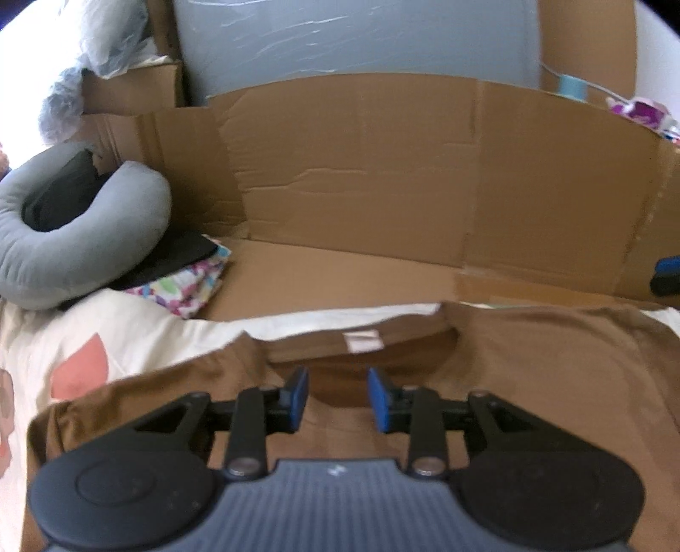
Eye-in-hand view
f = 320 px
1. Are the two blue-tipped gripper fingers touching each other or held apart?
Held apart
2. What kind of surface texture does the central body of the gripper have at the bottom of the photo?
Ridged, with parallel lines
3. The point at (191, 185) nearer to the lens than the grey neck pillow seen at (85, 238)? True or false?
false
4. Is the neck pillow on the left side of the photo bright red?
No, the neck pillow is grey.
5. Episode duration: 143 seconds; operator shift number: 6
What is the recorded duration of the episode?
143 seconds
